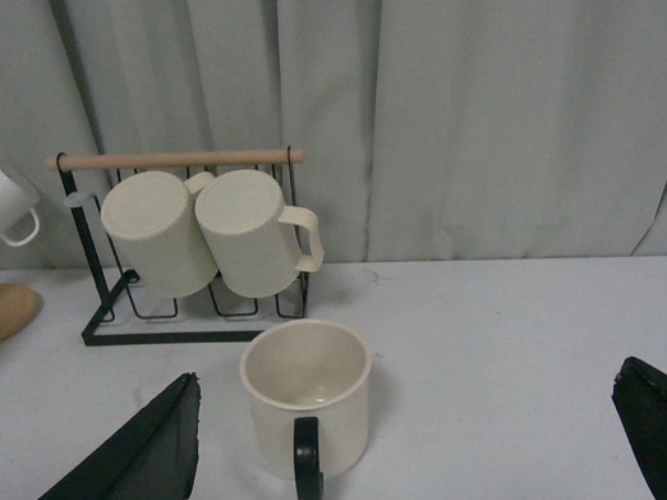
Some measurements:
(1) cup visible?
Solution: Yes
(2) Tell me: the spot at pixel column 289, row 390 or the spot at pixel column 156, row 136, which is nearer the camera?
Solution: spot at pixel column 289, row 390
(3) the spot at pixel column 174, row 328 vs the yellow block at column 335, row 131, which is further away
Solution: Can't see any yellow block
